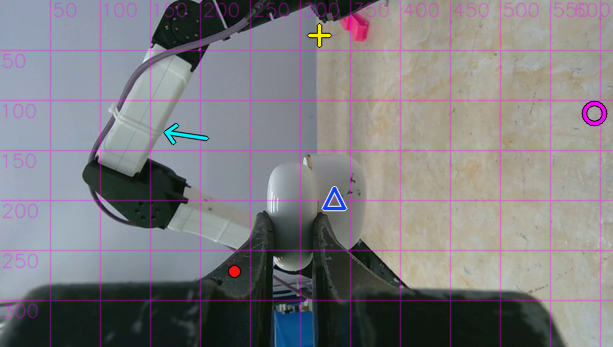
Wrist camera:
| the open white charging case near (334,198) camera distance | 15.2 centimetres |
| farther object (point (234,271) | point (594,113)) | Point (594,113) |
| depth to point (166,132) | 78.1 centimetres |
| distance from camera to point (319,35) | 73.8 centimetres |
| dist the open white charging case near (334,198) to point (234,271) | 8.0 centimetres |
